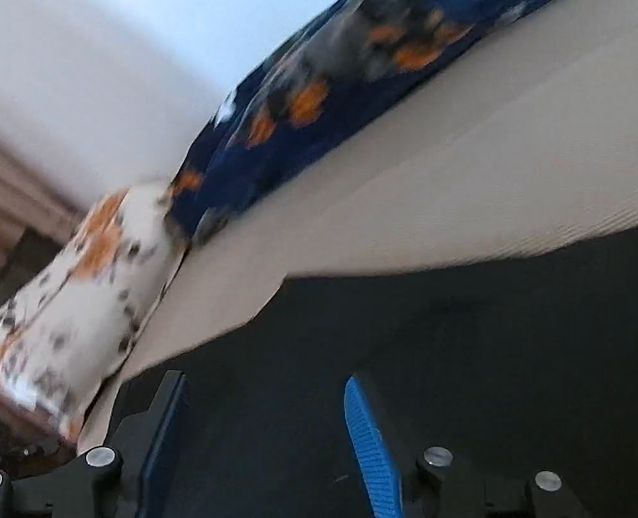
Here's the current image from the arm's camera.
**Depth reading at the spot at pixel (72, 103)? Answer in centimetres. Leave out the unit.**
81.9

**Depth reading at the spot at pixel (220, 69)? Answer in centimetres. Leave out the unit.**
70.7

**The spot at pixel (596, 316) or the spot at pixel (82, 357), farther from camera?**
spot at pixel (82, 357)

